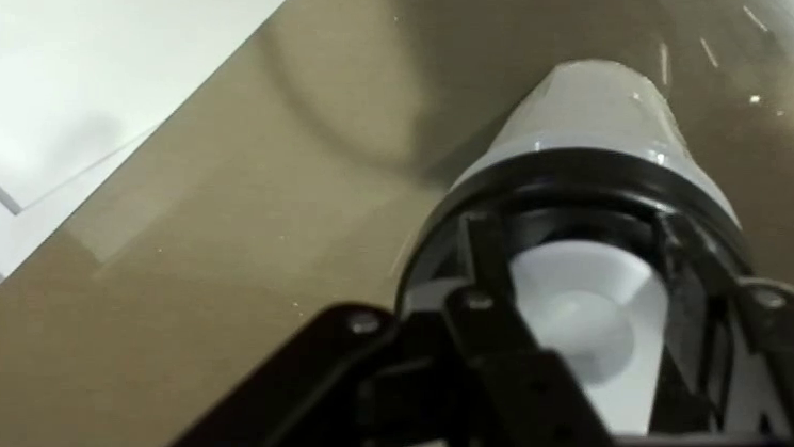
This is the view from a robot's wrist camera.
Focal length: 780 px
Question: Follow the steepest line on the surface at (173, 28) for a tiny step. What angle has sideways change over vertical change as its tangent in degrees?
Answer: about 3°

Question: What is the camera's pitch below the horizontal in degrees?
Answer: about 61°

